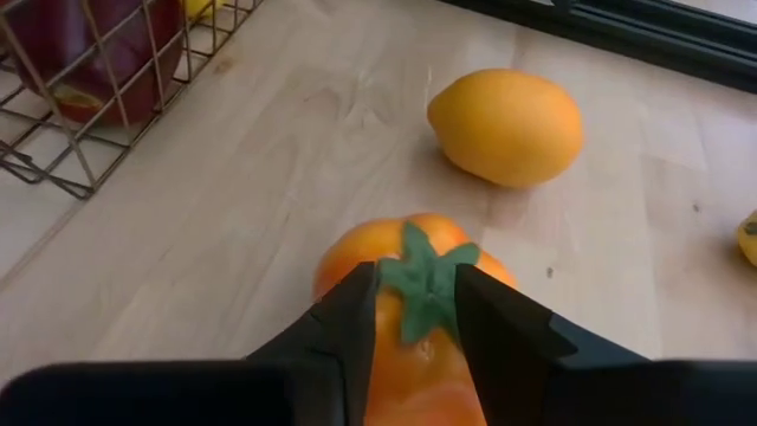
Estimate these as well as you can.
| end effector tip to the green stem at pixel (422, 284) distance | 0.2 cm |
